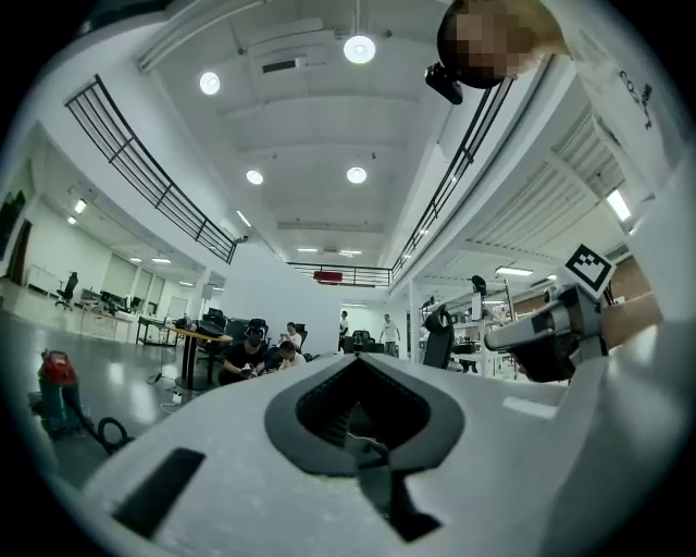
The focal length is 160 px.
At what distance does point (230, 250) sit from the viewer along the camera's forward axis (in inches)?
192.35

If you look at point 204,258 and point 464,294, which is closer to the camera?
point 464,294

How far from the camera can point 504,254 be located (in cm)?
240.4

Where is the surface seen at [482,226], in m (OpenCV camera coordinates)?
(2.068, -0.791, 2.137)

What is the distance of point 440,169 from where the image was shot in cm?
362.1

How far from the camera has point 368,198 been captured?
583.0cm

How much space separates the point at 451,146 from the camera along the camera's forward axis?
2362 mm

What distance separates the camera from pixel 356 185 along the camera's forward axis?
534.6 centimetres

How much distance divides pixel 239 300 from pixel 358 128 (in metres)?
5.926

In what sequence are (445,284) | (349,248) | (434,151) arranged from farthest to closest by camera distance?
(349,248)
(445,284)
(434,151)

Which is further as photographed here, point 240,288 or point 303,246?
point 303,246

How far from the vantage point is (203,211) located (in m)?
3.732

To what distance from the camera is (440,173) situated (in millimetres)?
3736

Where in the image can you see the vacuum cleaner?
(58, 392)

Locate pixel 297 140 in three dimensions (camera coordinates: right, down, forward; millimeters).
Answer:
(-1601, -4006, 3879)

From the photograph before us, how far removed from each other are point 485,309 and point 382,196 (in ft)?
17.545

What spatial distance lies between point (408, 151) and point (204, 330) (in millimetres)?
6023

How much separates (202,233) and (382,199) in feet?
19.901
